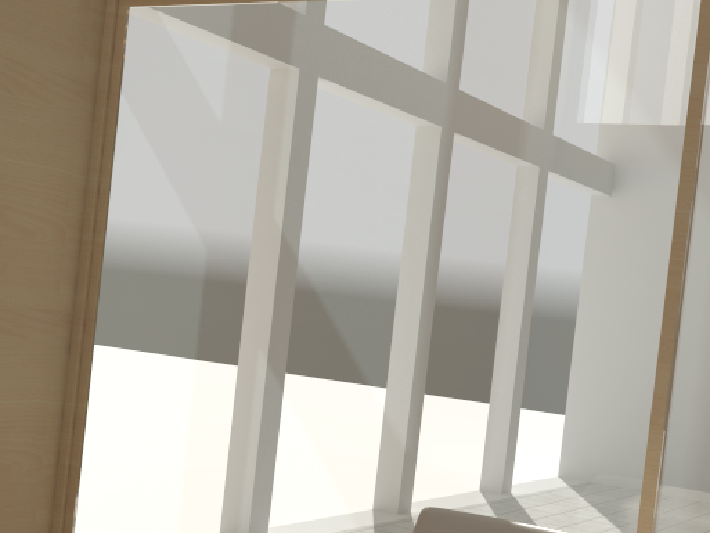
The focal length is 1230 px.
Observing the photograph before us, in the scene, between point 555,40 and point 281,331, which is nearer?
point 555,40

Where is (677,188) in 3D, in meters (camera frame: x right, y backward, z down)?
(1.08, -4.15, -0.26)

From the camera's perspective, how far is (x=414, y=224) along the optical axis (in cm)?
464

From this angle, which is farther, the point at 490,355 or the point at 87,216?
the point at 87,216

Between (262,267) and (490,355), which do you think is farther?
(262,267)

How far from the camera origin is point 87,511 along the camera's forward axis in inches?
210

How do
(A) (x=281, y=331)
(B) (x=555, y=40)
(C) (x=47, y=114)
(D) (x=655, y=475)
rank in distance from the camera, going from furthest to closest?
(C) (x=47, y=114), (A) (x=281, y=331), (B) (x=555, y=40), (D) (x=655, y=475)

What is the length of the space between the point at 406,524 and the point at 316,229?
1.20 meters

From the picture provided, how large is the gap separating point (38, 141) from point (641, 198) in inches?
99.2

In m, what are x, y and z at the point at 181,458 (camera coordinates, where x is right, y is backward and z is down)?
(-0.73, -5.11, 0.81)

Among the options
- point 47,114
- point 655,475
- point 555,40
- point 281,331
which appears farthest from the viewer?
point 47,114

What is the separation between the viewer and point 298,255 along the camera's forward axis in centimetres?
489

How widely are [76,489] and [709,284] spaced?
9.52 feet

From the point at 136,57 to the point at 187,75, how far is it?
30cm

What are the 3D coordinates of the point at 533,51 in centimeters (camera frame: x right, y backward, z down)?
(64, -446, -77)

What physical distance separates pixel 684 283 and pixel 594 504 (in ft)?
2.69

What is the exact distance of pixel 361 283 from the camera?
15.5 ft

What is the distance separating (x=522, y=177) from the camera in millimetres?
4436

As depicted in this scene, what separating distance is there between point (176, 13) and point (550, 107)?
5.86ft

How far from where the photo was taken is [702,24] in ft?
13.5

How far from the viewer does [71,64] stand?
5.32 metres

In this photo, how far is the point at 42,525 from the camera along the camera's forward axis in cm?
536

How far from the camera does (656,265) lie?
4.16 metres
